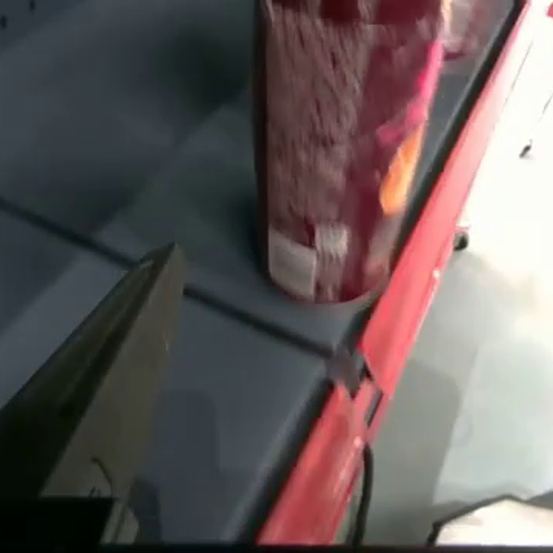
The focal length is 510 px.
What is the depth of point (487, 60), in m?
0.386
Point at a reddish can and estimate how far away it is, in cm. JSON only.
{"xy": [351, 52], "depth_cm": 14.7}
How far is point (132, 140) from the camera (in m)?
0.300
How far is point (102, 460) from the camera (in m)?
0.086
